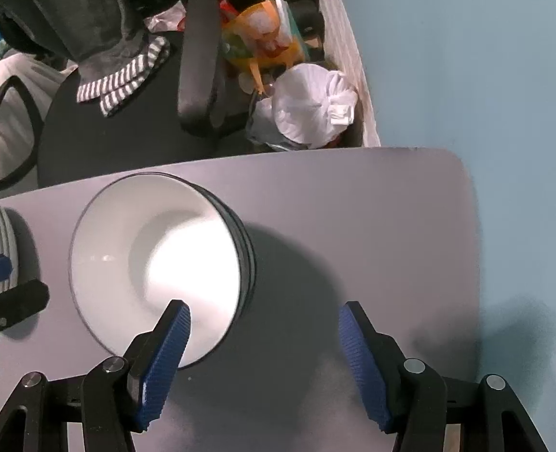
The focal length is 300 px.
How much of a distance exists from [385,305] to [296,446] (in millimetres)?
153

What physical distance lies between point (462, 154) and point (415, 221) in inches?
3.49

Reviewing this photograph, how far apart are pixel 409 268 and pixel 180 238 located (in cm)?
17.7

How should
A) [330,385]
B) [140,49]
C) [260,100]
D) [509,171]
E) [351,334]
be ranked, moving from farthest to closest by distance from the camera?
[260,100] → [140,49] → [330,385] → [509,171] → [351,334]

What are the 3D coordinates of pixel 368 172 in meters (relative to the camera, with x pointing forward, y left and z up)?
(0.231, -0.073, 0.043)

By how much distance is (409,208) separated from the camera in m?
0.226

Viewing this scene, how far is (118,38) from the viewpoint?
1.538ft

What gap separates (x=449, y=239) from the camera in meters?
0.220

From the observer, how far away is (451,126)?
247 mm

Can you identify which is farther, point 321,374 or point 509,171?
point 321,374

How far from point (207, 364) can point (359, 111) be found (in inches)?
21.69

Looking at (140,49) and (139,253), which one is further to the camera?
(140,49)

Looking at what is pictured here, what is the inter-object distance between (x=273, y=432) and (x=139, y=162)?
1.561 feet

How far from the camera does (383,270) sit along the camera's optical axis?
8.81 inches

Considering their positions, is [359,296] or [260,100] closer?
[359,296]

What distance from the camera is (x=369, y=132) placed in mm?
551

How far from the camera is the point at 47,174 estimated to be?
50.9cm

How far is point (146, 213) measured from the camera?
18.3 centimetres

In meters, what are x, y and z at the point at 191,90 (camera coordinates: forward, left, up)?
(0.318, 0.101, 0.161)

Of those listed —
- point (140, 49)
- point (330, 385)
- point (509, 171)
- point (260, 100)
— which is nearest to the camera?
point (509, 171)

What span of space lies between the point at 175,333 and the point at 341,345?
0.166 m

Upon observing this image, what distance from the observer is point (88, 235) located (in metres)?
0.155

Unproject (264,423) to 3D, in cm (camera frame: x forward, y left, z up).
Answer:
(22.2, 1.1, -17.5)
